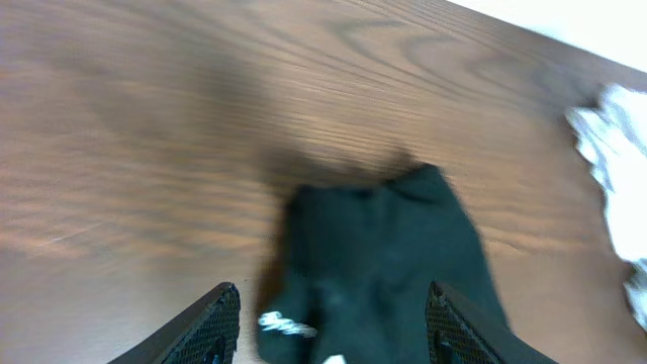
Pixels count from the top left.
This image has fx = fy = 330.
Q1. so is the white logo seen at (273, 320) left of the tool tip or what
A1. Yep.

Q2. Should the arm shift up or down, in the image from its camera, to be aimed at the white logo seen at (273, 320)?
A2. Down.

Q3. How far forward is the white logo seen at (273, 320), measured from the fingertips along where the gripper points, in millimeters?
A3. About 108 millimetres.

